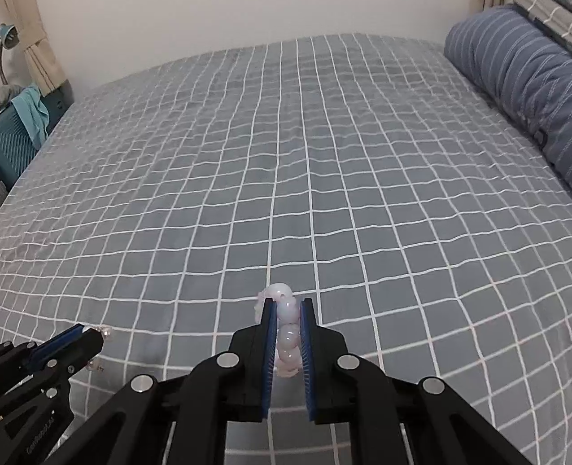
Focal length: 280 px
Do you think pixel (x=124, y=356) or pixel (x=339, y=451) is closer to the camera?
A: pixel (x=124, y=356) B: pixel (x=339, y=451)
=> B
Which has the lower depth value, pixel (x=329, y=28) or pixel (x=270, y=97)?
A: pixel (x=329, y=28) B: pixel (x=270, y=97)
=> B
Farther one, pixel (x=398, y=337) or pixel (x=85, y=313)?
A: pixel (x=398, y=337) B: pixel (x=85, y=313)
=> B
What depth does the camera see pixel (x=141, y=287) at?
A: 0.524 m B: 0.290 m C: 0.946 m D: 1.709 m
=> B
